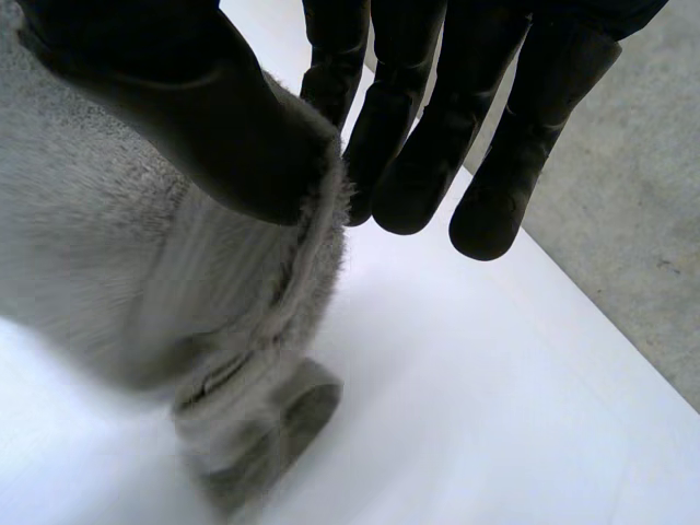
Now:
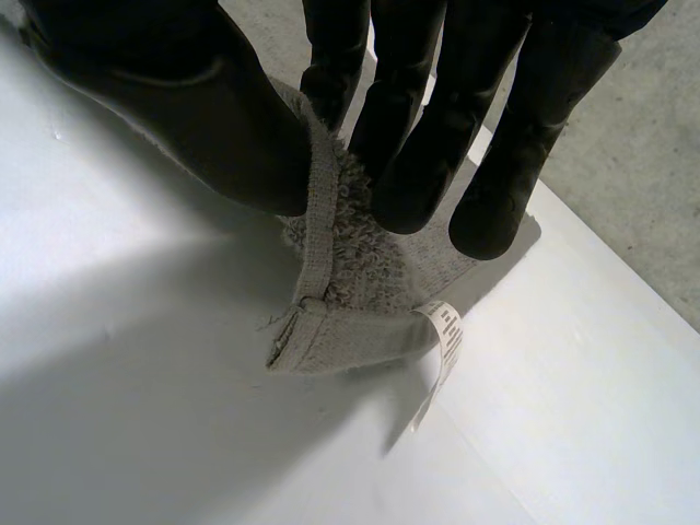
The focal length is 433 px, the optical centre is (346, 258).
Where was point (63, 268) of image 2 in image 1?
[28, 455]
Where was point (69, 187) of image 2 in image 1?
[37, 388]
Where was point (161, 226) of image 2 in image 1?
[97, 405]
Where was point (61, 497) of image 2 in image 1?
out of view
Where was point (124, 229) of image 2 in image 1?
[71, 413]
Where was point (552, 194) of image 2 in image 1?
[528, 236]
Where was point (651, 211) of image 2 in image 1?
[618, 259]
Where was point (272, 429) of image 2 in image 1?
out of view
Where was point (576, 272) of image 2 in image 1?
[510, 340]
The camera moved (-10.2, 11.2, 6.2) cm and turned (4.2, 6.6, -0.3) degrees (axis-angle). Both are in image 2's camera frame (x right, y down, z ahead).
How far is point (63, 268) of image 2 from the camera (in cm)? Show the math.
Match in image 1: (28, 455)
Lens distortion: small
Without the rotation = (28, 455) rotated by (-4.2, -6.6, 0.3) degrees = (-73, 516)
Shift in y = 516 - 268 = 248 px
Pixels from centre = 516 - 258 = 258 px
Depth = (focal length * move down - pixels from centre * move ahead) / shift = (433 * 11.2 - 258 * 6.2) / 248 = (4849.6 - 1599.6) / 248 = 3250 / 248 = 13.1 cm
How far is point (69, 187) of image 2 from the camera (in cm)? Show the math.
Match in image 1: (37, 388)
Lens distortion: small
Without the rotation = (37, 388) rotated by (-4.2, -6.6, 0.3) degrees = (-56, 436)
Shift in y = 436 - 187 = 249 px
Pixels from centre = 436 - 258 = 178 px
Depth = (focal length * move down - pixels from centre * move ahead) / shift = (433 * 11.2 - 178 * 6.2) / 249 = (4849.6 - 1103.6) / 249 = 3746 / 249 = 15.0 cm
